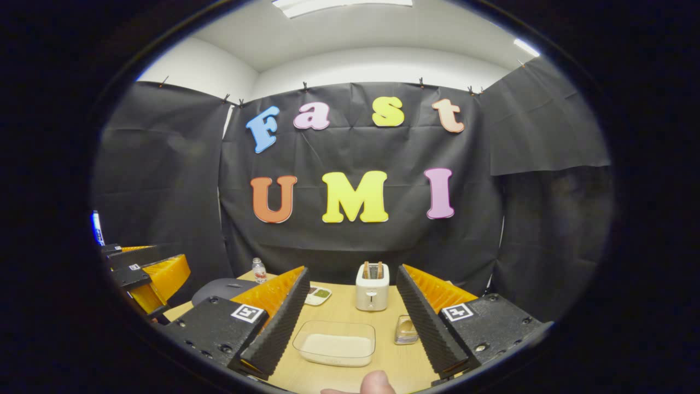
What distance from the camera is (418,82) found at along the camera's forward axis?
1.025 meters

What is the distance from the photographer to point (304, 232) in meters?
0.972

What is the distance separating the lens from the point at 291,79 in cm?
108.4

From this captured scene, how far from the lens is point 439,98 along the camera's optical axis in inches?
38.54

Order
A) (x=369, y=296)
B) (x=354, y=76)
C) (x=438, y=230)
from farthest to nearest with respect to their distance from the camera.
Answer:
1. (x=354, y=76)
2. (x=438, y=230)
3. (x=369, y=296)

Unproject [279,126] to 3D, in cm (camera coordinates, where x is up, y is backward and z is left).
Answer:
(54.5, -99.1, 47.3)

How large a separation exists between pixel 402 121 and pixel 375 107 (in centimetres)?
20.1

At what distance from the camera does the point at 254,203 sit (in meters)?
0.980

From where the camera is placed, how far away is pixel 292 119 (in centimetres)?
100.1

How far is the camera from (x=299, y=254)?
959 millimetres

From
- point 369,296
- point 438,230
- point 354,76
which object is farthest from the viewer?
point 354,76

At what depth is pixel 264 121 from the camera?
3.242 ft

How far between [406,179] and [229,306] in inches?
39.44

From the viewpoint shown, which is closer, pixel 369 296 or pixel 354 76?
pixel 369 296

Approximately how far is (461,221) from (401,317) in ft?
2.423

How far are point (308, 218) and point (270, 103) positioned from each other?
965 millimetres

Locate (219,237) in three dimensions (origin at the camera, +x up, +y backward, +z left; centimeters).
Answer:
(-26.6, -86.1, 84.0)

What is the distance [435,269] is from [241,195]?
1305mm

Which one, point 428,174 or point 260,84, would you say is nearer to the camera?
point 428,174

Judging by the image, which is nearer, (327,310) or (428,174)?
(327,310)

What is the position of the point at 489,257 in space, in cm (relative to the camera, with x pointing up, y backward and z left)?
(-41.6, -81.4, -88.4)

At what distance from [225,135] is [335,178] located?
87.3 cm

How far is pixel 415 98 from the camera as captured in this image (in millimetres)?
1002
